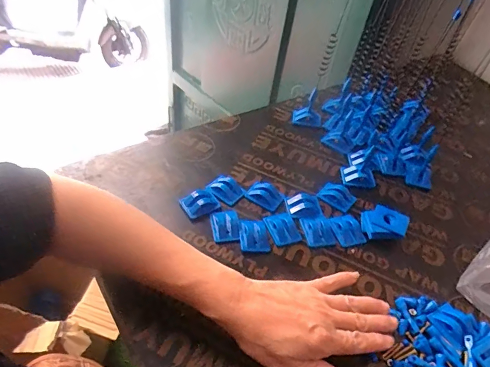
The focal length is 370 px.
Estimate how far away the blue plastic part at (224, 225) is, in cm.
44.2
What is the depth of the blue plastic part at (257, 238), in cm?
43.8
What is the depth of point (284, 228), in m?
0.445
